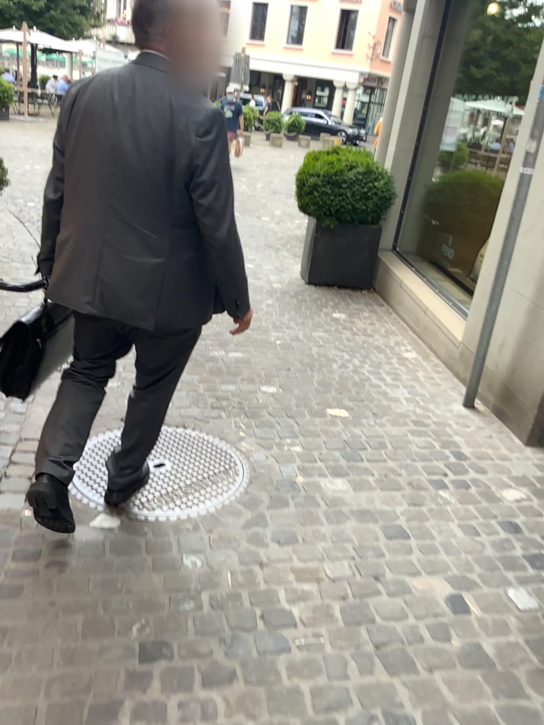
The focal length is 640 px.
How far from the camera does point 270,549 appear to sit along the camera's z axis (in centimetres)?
211

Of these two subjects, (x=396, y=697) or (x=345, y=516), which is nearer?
(x=396, y=697)

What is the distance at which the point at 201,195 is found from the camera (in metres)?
1.71

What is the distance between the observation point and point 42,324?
6.62 ft

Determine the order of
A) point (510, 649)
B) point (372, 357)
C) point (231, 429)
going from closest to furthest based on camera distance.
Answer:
1. point (510, 649)
2. point (231, 429)
3. point (372, 357)

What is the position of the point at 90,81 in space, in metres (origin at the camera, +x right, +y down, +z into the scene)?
(-0.48, -0.74, 1.65)

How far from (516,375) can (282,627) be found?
1.99 metres

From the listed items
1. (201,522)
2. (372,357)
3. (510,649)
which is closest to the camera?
(510,649)

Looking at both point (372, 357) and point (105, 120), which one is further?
point (372, 357)

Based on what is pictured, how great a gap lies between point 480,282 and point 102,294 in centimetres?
228

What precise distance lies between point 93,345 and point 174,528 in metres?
0.68

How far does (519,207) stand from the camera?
313 cm

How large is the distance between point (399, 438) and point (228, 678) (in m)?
1.64

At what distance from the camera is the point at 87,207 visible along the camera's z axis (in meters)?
1.69

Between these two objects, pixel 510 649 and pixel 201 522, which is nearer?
pixel 510 649

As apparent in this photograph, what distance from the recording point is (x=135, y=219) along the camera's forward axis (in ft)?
5.57

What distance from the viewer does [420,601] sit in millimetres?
1944

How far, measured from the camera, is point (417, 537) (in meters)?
2.25

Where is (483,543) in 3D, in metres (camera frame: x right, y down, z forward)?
(0.74, 0.63, 2.25)

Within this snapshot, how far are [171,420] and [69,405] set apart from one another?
0.99 meters

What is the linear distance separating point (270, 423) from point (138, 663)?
4.97ft

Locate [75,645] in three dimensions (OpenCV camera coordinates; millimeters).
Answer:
(-506, 728, 1646)

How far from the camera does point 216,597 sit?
187 centimetres
